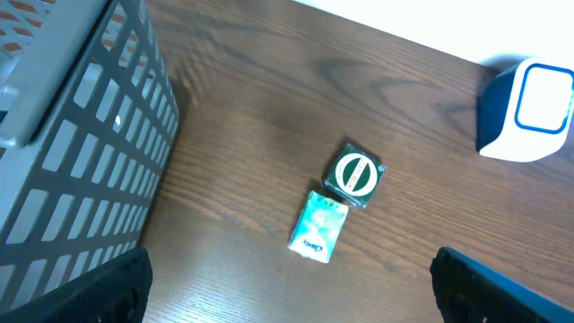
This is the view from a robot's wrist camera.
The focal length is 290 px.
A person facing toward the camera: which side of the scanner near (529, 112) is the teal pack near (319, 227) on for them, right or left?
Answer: Right
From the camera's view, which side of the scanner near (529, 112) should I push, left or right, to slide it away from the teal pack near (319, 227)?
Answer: Left
